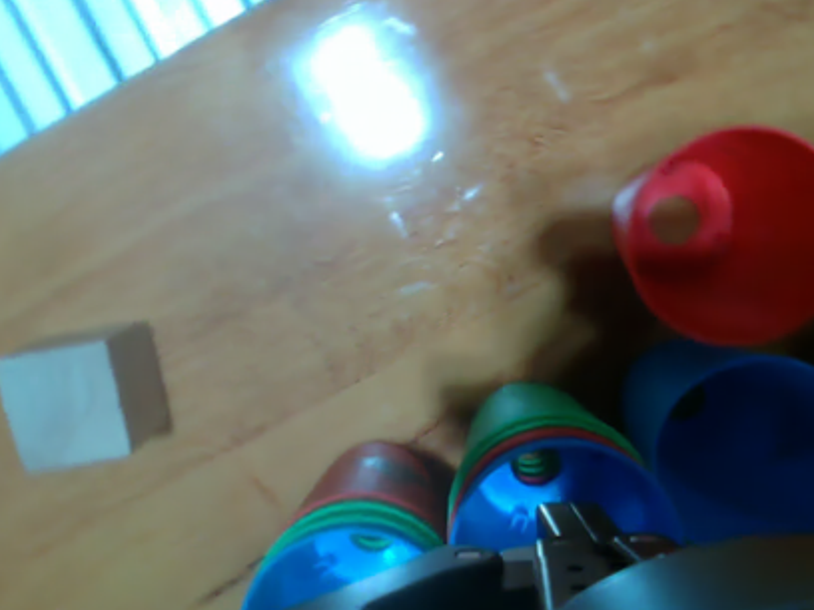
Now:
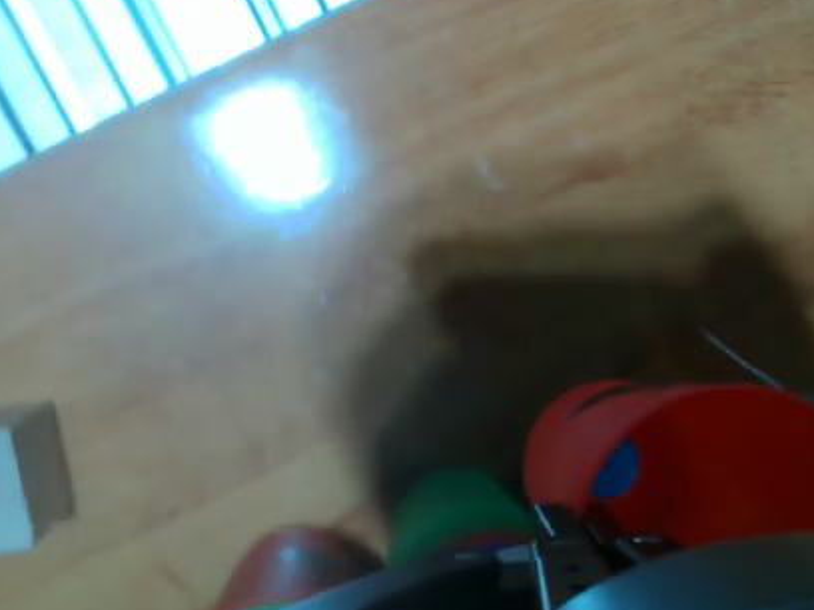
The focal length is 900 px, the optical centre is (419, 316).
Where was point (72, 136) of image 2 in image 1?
[156, 63]
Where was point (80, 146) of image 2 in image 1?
[164, 72]
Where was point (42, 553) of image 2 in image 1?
[141, 462]
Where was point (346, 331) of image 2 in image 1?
[419, 247]
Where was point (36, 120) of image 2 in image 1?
[125, 48]
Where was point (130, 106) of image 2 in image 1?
[209, 30]
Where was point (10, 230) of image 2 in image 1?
[103, 158]
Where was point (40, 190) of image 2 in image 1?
[130, 118]
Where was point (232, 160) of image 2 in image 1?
[305, 82]
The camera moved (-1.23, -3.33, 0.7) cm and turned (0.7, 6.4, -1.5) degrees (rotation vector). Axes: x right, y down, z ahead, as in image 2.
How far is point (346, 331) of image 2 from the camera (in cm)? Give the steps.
In image 1: (419, 247)
Lens distortion: small
Without the rotation = (419, 247) rotated by (-0.7, -6.4, 1.5) degrees = (320, 256)
Parallax in y = 256 - 331 = -75 px
Pixels from centre = 256 - 316 = -60 px
Depth = (focal length * move down - pixels from centre * move ahead) / parallax = (900 * (-3.33) - (-60) * 0.7) / (-75) = (-2997 - (-42)) / (-75) = -2955 / (-75) = 39.4 cm
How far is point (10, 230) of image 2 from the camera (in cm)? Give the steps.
In image 1: (103, 158)
Lens distortion: small
Without the rotation = (103, 158) rotated by (-0.7, -6.4, 1.5) degrees = (-10, 152)
Parallax in y = 152 - 230 = -78 px
Pixels from centre = 152 - 316 = -164 px
Depth = (focal length * move down - pixels from centre * move ahead) / parallax = (900 * (-3.33) - (-164) * 0.7) / (-78) = (-2997 - (-114.8)) / (-78) = -2882.2 / (-78) = 37.0 cm
